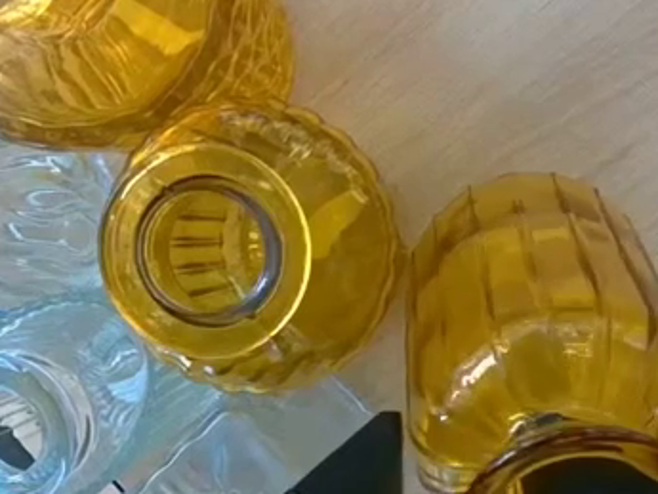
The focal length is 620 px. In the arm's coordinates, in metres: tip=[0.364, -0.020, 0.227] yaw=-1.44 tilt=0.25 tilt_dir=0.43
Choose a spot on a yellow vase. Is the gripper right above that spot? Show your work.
Yellow vase: pixel (554, 397)
Going straight down, the gripper lands at: (471, 440)
Offset right in the picture ≈ 0.012 m
Offset up in the picture ≈ 0.010 m
Picture right, in the arm's axes = (cos(yaw), sin(yaw)) = (cos(-1.44), sin(-1.44)) = (0.130, -0.991)
Picture up, in the arm's axes = (-sin(yaw), cos(yaw)) = (0.991, 0.130)
Move = offset right × picture right + offset up × picture up = 0.012 × (0.130, -0.991) + 0.010 × (0.991, 0.130) = (0.011, -0.011) m
Target = tip + move = (0.364, -0.020) + (0.011, -0.011) = (0.375, -0.031) m
Length of the move = √(0.011² + (-0.011)²) = 0.016 m
Lined up (within 0.02 m)? 0.016 < 0.02, so yes
